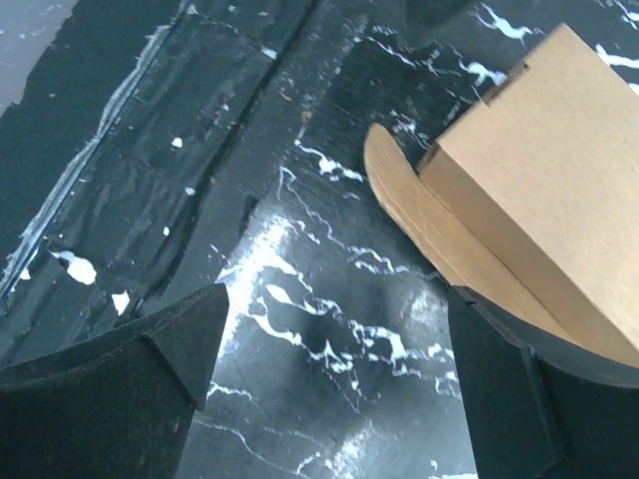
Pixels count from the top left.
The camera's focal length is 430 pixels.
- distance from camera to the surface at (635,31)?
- 252 mm
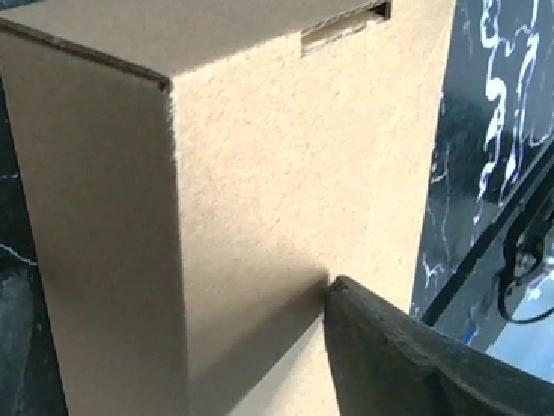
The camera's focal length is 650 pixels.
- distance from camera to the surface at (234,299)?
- 123 mm
